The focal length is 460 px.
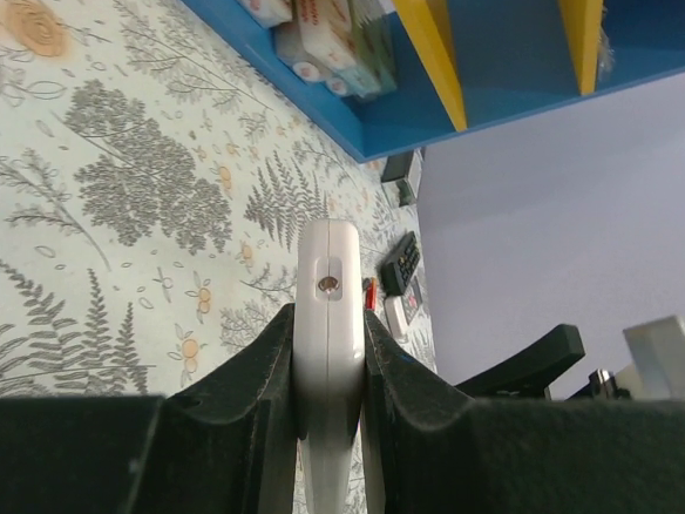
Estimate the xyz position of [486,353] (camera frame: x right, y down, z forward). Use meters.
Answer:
(0.249, 0.168, 0.798)

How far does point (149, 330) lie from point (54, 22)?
6.44 inches

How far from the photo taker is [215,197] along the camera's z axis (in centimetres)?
32.1

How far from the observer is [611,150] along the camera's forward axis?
0.775 metres

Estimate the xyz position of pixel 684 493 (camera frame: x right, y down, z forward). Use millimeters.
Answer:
(22, 16, 30)

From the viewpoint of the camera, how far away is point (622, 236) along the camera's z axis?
0.743 metres

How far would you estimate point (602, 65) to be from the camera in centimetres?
44.8

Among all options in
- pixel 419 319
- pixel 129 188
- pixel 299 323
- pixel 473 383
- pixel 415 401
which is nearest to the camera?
pixel 415 401

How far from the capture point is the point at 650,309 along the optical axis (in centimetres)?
70.8

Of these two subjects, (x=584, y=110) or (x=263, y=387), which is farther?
(x=584, y=110)

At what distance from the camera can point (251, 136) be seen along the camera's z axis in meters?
0.378

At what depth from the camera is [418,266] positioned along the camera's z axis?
0.781 metres

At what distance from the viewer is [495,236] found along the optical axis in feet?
2.721

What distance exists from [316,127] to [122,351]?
0.339 m

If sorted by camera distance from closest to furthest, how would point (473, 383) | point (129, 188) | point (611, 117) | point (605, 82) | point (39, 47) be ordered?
point (39, 47) < point (129, 188) < point (473, 383) < point (605, 82) < point (611, 117)

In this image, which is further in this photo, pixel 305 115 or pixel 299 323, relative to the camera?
pixel 305 115

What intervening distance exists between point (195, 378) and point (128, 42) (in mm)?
204

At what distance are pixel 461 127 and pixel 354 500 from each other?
0.413 metres

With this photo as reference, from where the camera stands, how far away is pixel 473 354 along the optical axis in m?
0.807

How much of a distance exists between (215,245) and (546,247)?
0.647m

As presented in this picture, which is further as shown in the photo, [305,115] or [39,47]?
[305,115]

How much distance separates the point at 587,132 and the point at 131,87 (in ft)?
2.525

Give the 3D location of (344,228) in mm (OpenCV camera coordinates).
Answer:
(0, -8, 126)
